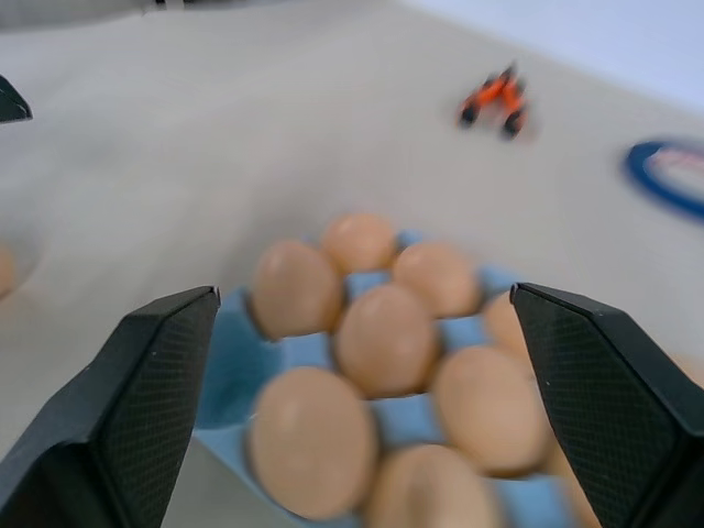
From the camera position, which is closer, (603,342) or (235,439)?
(603,342)

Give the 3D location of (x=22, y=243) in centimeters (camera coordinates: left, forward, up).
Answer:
(17.4, 23.1, 1.1)

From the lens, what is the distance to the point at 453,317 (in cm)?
18.3

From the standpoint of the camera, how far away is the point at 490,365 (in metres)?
0.149

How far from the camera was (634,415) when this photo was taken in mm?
62

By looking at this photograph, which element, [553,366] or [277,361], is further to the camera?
[277,361]

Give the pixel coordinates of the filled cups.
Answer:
(385, 336)

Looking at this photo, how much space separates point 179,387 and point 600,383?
7.1 cm

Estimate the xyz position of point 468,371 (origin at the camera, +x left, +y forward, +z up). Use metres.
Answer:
(-0.042, 0.149, -0.037)

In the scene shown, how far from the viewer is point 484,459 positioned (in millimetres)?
143

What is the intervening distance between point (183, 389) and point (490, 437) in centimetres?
10.6

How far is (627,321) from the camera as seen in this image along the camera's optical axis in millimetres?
73

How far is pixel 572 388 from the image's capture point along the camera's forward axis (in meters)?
0.077

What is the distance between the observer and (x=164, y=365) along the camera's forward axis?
7.0 cm

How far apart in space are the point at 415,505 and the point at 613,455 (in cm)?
6.9

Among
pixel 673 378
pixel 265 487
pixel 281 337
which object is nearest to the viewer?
pixel 673 378

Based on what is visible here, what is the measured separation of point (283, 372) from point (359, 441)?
1.68 inches

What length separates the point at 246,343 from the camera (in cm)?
17.7
